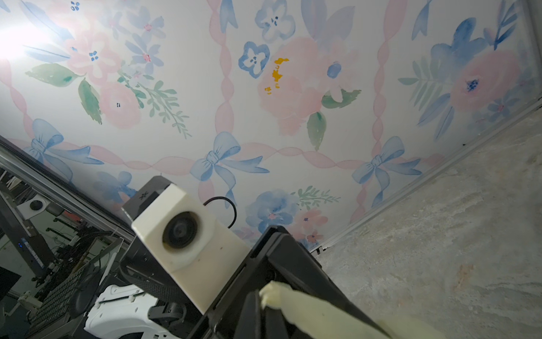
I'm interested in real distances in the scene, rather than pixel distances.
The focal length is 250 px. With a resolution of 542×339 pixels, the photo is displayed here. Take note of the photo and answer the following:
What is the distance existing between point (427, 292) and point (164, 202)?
50.7cm

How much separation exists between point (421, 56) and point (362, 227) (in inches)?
15.11

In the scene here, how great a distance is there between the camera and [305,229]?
719 millimetres

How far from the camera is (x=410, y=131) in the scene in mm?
600

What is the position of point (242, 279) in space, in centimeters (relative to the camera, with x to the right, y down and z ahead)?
(-1.9, 6.6, 15.9)

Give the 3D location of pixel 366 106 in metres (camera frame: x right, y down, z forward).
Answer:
(0.213, -0.133, 0.557)

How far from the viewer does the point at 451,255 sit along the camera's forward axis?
462 millimetres

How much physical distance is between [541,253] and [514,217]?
0.211 ft

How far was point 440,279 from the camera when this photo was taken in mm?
451

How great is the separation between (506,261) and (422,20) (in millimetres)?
428

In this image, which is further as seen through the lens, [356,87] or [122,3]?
[356,87]

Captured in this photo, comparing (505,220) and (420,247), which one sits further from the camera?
(420,247)

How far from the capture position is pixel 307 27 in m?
0.46

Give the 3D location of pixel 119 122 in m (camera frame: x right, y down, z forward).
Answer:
(-0.319, -0.091, 0.506)

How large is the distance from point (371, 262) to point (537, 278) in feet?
0.84

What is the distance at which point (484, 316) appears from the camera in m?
0.38

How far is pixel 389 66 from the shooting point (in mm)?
522

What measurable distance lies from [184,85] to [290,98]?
21.7 centimetres

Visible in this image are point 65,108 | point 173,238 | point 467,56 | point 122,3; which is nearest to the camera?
point 173,238

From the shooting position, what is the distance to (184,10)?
0.42 m

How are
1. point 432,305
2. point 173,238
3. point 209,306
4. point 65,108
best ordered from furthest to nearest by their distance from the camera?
point 65,108, point 432,305, point 209,306, point 173,238

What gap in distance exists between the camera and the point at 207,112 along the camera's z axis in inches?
20.44
